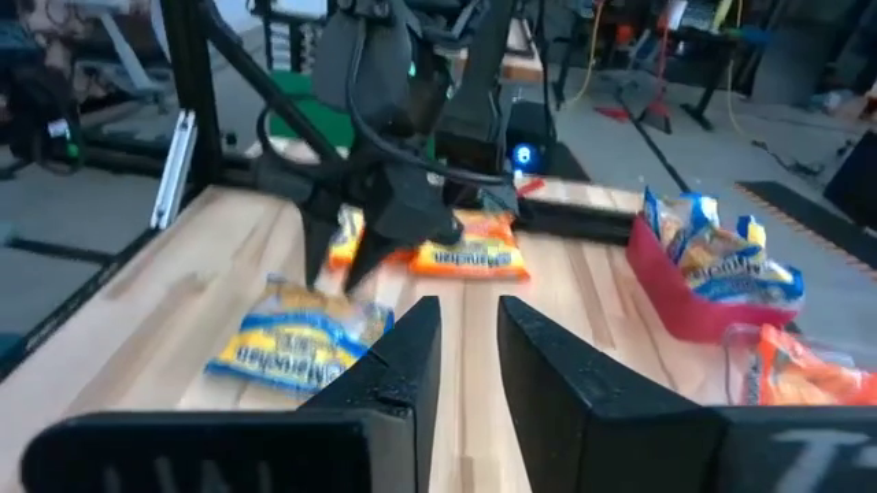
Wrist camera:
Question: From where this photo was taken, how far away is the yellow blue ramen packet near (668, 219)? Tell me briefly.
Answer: Depth: 0.539 m.

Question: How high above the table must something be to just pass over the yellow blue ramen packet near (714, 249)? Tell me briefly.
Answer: It reaches 0.109 m.

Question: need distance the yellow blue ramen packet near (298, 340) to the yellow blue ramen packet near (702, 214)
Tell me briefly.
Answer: That's roughly 0.443 m.

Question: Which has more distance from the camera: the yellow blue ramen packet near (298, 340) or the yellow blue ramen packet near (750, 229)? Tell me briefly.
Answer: The yellow blue ramen packet near (750, 229), it's more distant.

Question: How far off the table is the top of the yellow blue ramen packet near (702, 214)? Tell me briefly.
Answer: Its top is 0.116 m up.

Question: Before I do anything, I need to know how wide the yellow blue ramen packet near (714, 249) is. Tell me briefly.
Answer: Roughly 0.050 m.

